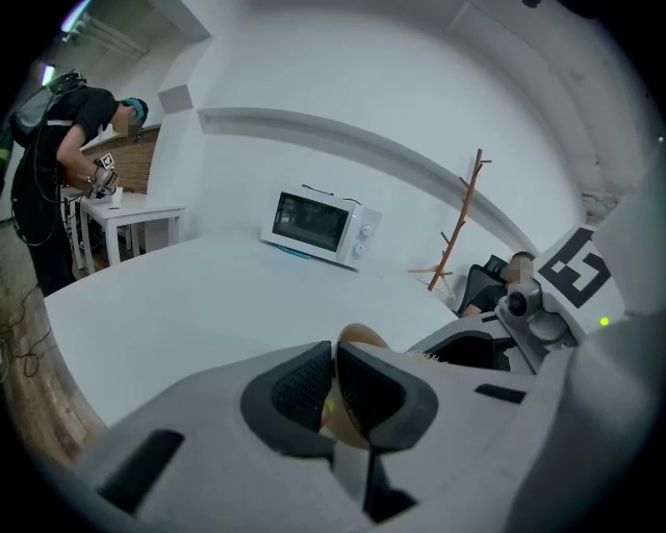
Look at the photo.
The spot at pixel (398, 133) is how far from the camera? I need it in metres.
Its depth is about 0.73 metres.

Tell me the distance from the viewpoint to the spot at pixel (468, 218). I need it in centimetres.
Depth: 100 centimetres.

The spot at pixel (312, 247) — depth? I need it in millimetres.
Depth: 605 millimetres.

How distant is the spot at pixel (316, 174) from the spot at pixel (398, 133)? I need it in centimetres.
approx 56 centimetres

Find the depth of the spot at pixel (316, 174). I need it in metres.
Close to 0.94 metres.

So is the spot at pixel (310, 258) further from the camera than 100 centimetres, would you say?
No

